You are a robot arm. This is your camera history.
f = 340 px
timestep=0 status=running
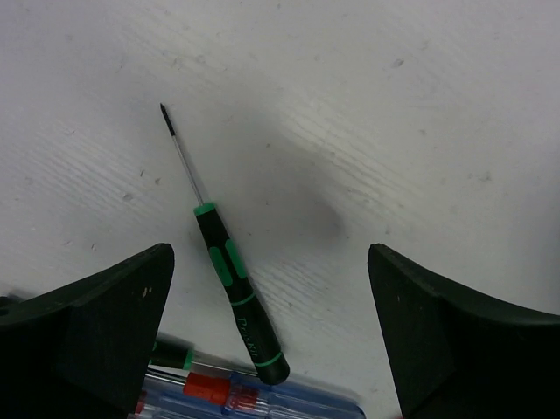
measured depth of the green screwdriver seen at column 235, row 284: 6.5 inches
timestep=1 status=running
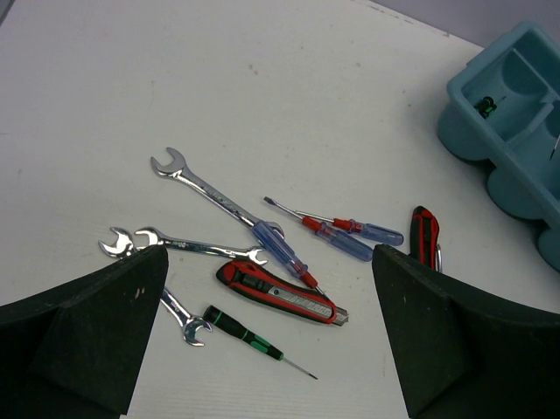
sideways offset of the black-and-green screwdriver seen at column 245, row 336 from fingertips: left by 1.3 inches
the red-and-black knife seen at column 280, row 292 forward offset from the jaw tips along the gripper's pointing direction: 3.6 inches
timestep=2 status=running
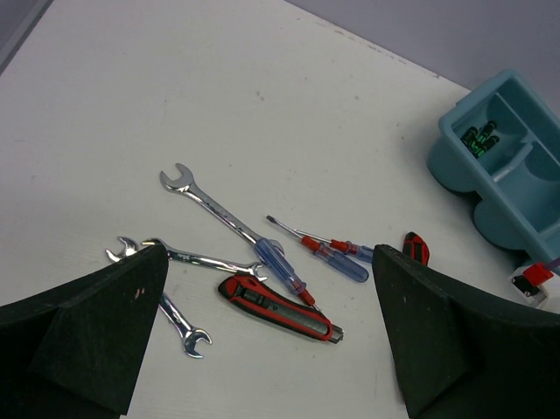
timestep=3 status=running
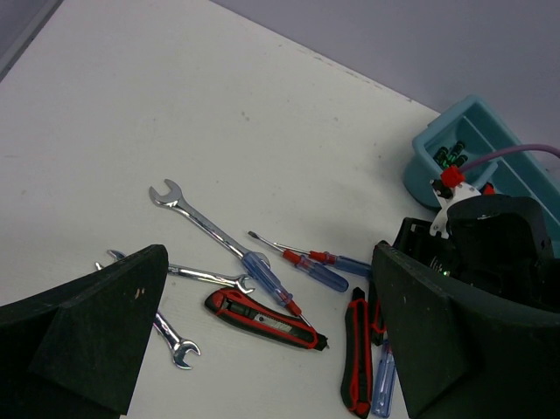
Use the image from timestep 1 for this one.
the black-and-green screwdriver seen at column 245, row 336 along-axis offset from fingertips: 1.9 inches
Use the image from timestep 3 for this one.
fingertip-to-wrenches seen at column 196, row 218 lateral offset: left by 4.1 inches
